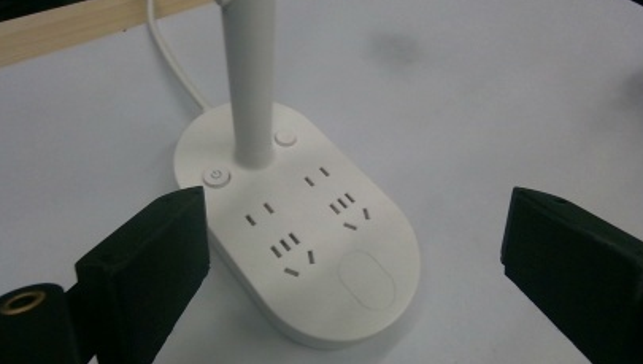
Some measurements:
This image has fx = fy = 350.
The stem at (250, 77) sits 15.8 centimetres from the camera.
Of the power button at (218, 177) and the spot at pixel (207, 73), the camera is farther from the spot at pixel (207, 73).
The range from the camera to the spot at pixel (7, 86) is 26.4 centimetres.
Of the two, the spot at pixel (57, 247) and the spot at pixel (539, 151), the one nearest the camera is the spot at pixel (57, 247).
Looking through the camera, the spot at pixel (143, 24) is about 32.0 centimetres away.
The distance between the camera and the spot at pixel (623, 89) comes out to 36.6 centimetres.
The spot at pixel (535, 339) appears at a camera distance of 21.6 centimetres.
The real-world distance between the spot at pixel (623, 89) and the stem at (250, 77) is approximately 41.7 centimetres.
